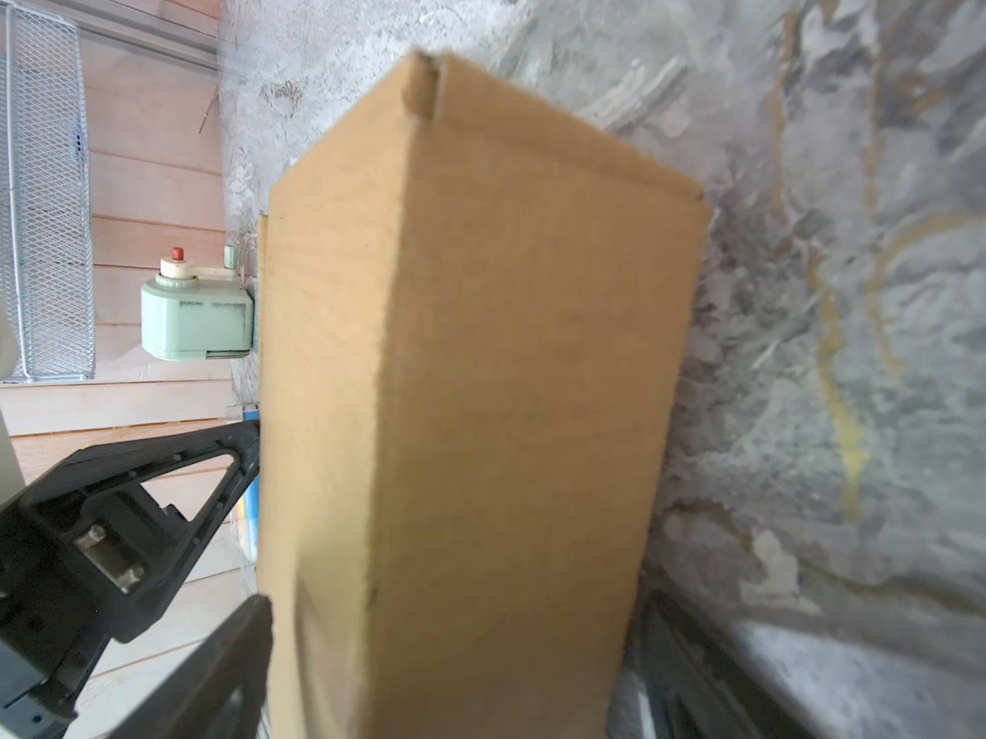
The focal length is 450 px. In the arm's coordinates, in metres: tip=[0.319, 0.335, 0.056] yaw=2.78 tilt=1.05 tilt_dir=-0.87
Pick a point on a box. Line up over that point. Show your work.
Box: pixel (483, 248)
Going straight down, the gripper lands at: (580, 563)
Gap right in the image ≈ 0.033 m (measured in the arm's xy plane; from this camera angle, the point appears left of the landing spot)
Gap up in the image ≈ 0.066 m
Image right, in the arm's axes = (cos(yaw), sin(yaw)) = (cos(2.78), sin(2.78)) = (-0.935, 0.354)
Image up, in the arm's axes = (-sin(yaw), cos(yaw)) = (-0.354, -0.935)
Move = gap right × image right + gap up × image up = 0.033 × (-0.935, 0.354) + 0.066 × (-0.354, -0.935) = (-0.054, -0.050) m
Target = tip + move = (0.319, 0.335) + (-0.054, -0.050) = (0.265, 0.285) m
Distance to move = √((-0.054)² + (-0.050)²) = 0.074 m
Lined up already (within 0.02 m)? 0.074 ≥ 0.02, so no
